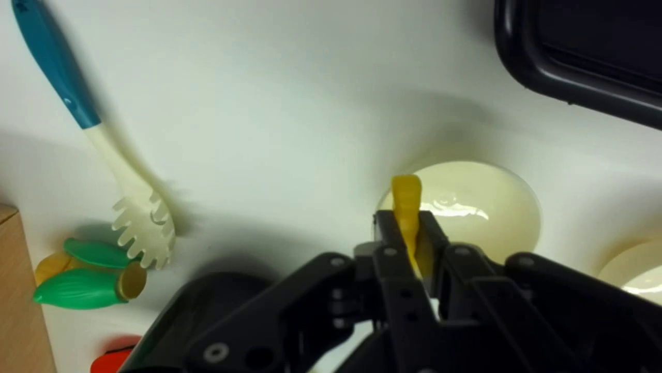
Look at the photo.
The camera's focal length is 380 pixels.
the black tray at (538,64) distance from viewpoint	0.153 m
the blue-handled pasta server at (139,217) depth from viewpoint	0.245 m
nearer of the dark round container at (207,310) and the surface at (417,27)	The surface at (417,27)
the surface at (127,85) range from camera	0.211 m
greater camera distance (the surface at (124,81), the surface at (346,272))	The surface at (124,81)
